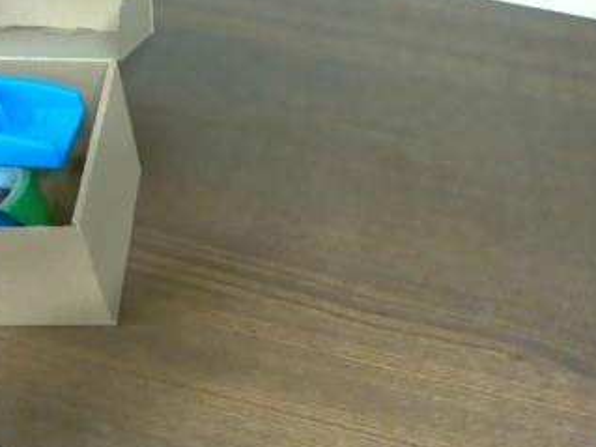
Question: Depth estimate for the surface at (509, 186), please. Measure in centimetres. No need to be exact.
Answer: Roughly 48 centimetres

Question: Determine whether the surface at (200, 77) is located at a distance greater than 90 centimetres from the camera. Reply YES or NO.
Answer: NO

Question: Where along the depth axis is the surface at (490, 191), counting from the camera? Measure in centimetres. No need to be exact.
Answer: Roughly 47 centimetres

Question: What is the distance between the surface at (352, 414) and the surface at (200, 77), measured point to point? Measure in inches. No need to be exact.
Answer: Roughly 13 inches

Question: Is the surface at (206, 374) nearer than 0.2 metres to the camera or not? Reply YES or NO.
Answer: NO

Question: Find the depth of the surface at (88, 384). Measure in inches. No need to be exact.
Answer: Roughly 14 inches

